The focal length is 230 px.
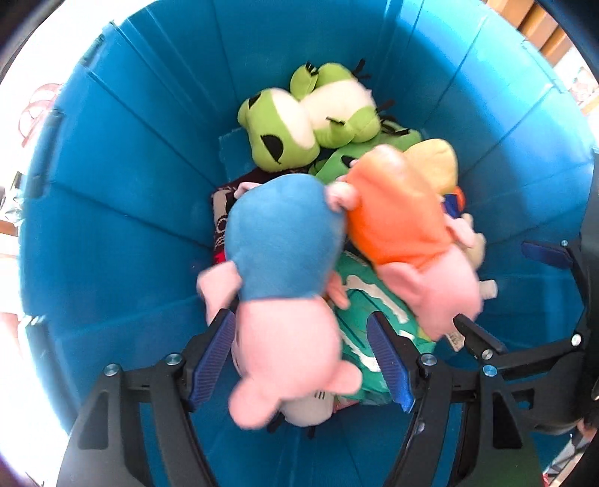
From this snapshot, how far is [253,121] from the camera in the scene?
0.276m

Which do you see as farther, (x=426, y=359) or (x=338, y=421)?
(x=338, y=421)

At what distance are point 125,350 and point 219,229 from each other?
168 millimetres

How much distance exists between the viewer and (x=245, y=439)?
0.163 m

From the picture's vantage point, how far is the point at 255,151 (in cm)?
29.9

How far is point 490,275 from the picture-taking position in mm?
228

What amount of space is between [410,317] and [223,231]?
8.19 inches

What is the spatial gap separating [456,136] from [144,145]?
1.163 feet

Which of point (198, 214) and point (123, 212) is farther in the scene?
point (198, 214)

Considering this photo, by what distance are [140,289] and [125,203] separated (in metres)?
0.062

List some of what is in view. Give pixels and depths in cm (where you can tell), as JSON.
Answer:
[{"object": "blue bin", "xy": [124, 195], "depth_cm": 12.4}, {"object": "blue-shirted pig plush", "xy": [277, 247]}]

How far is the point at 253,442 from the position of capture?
0.555ft

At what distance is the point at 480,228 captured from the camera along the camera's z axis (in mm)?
234

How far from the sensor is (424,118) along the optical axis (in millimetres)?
264

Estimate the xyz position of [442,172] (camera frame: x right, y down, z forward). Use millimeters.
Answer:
(161, -92, 213)

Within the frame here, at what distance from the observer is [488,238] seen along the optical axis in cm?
22.2

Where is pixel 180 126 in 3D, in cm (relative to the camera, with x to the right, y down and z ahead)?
(-14.3, -15.2, 21.9)

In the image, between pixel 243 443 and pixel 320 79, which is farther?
pixel 320 79
